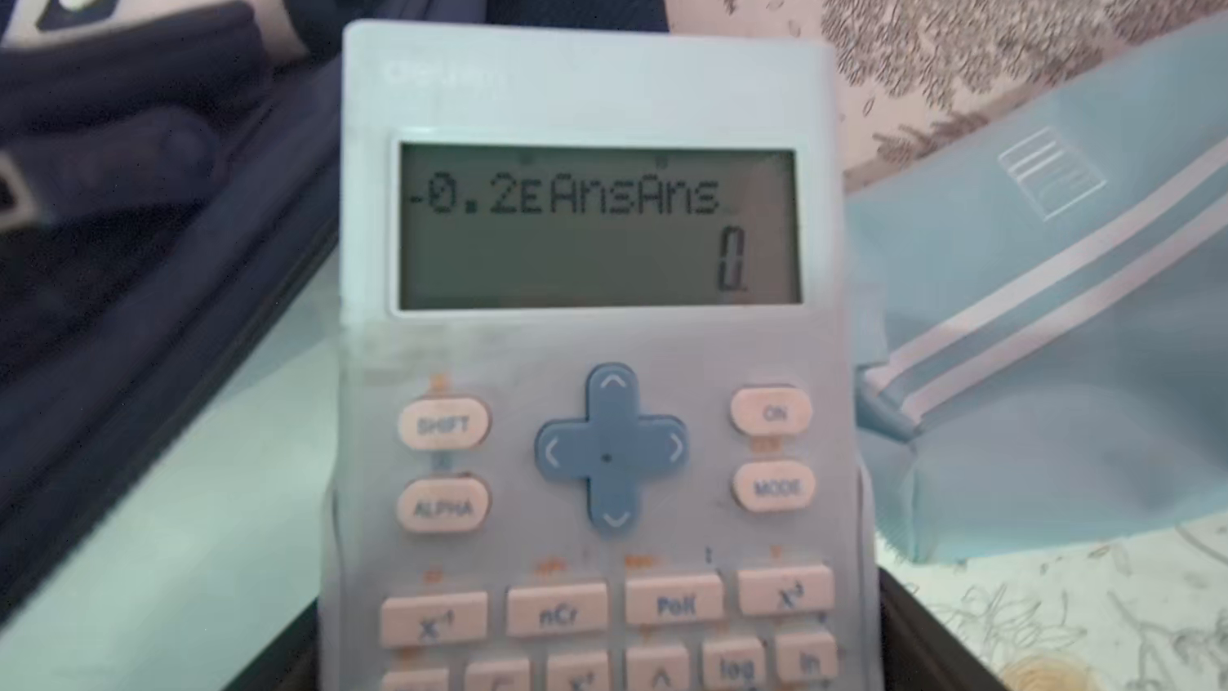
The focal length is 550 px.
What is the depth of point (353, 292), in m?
0.071
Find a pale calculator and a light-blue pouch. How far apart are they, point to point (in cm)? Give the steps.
Pale calculator: at (598, 238), depth: about 7.6 cm
Light-blue pouch: at (1114, 321), depth: about 17.7 cm
Gap across the image: about 16.4 cm
Depth gap = 17.7 - 7.6 = 10.1 cm
Distance = sqrt(gap across the image^2 + depth gap^2) = sqrt(16.4^2 + 10.1^2) = 19.3 cm
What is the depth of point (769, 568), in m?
0.072
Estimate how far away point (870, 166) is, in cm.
21.4
